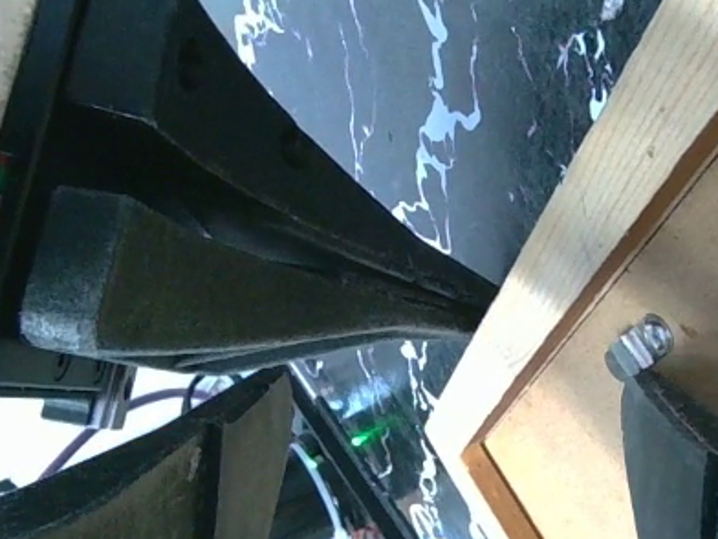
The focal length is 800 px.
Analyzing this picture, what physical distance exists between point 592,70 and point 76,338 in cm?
9.5

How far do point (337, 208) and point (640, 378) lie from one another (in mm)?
66

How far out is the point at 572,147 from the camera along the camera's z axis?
154mm

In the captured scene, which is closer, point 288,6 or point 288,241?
point 288,241

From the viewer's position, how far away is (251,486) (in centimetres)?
12.9

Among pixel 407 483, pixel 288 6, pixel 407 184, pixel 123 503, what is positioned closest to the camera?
pixel 123 503

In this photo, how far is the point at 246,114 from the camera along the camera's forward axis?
0.139 m

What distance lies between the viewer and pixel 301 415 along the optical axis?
50.9 cm

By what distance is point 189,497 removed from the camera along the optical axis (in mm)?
103

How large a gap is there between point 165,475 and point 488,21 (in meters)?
0.113

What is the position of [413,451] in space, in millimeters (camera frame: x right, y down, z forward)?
(24, 77, 336)

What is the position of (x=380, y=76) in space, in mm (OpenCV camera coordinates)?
(7, -53, 221)

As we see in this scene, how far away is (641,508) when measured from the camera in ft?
0.410

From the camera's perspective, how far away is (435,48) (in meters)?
0.189

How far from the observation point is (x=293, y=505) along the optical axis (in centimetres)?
46.8

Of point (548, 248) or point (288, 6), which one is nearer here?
point (548, 248)

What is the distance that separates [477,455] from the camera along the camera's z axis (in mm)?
225

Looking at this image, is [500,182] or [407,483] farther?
[407,483]

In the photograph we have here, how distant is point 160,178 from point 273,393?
4.0 centimetres

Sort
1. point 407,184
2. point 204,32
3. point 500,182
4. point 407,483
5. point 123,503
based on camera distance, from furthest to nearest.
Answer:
point 407,483
point 407,184
point 500,182
point 204,32
point 123,503

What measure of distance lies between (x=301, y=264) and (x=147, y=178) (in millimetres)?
41

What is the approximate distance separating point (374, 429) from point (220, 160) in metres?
0.266

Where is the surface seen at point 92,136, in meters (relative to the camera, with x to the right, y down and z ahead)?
(-0.037, -0.019, 0.122)
